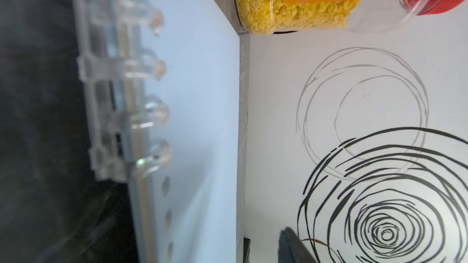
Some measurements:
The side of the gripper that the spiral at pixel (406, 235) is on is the right.
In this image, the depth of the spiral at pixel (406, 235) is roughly 35.5 centimetres.
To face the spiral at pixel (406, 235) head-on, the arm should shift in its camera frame down.
